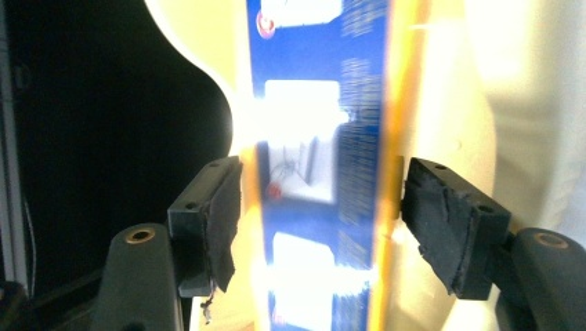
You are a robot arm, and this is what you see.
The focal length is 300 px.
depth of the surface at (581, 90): 166 mm
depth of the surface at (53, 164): 692 mm
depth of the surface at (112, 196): 772 mm
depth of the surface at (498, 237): 69 mm
